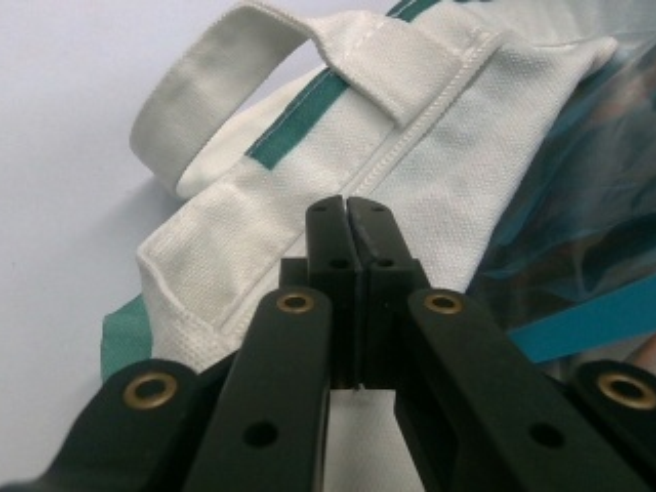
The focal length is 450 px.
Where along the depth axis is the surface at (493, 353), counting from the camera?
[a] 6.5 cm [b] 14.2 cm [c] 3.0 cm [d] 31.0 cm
a

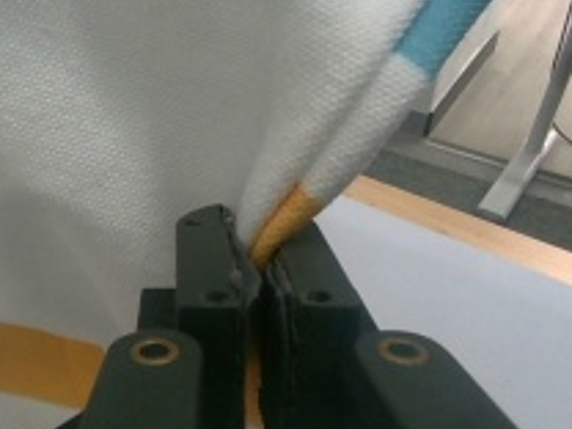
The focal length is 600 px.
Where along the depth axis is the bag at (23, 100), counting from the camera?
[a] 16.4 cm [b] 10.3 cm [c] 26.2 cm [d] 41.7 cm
b

